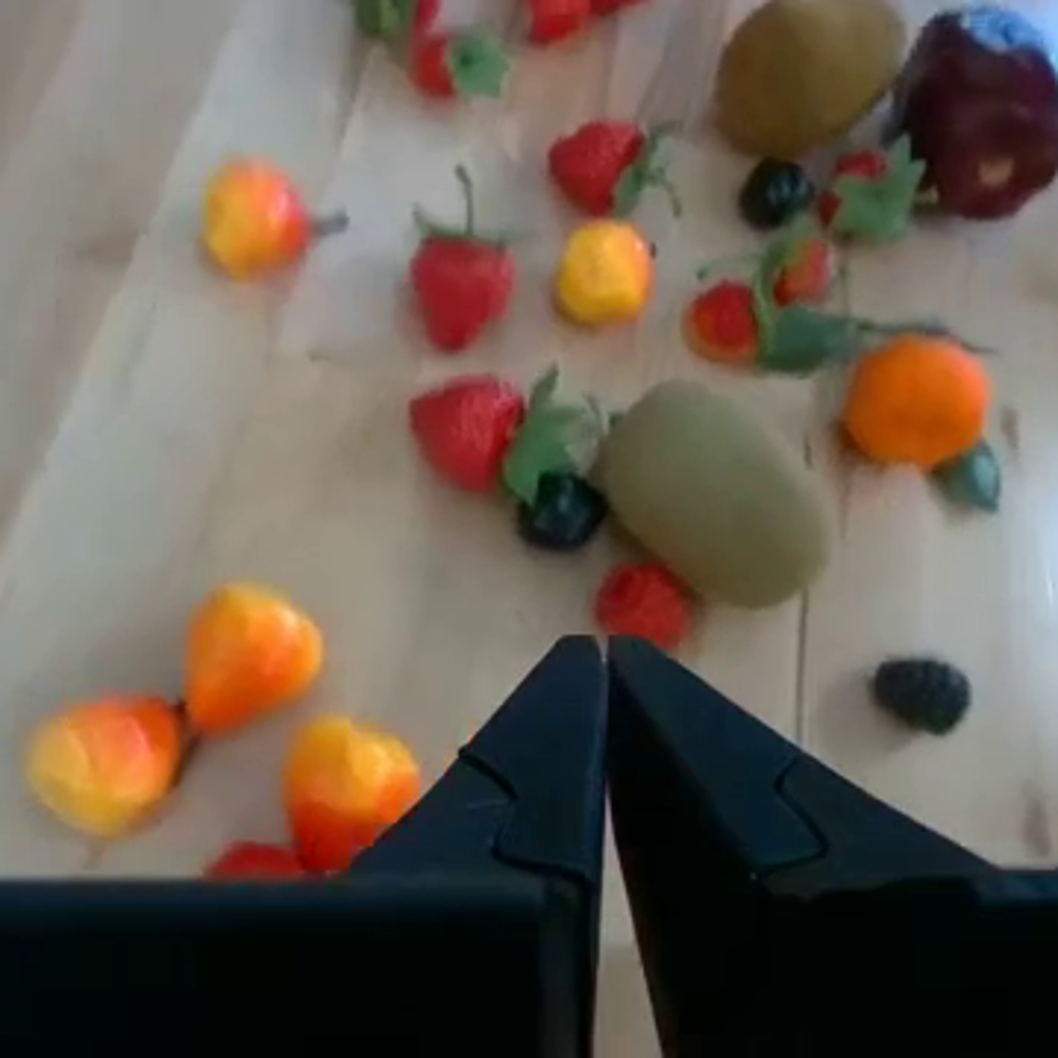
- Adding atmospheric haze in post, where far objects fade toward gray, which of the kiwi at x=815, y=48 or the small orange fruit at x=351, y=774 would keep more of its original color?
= the small orange fruit
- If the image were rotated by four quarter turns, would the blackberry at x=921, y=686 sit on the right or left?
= right
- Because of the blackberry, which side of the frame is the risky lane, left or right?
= right
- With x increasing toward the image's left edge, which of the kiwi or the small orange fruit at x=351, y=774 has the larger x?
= the small orange fruit
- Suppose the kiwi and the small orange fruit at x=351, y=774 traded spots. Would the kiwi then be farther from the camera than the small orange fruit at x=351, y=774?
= no
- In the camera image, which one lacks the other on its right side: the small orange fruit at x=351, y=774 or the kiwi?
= the kiwi
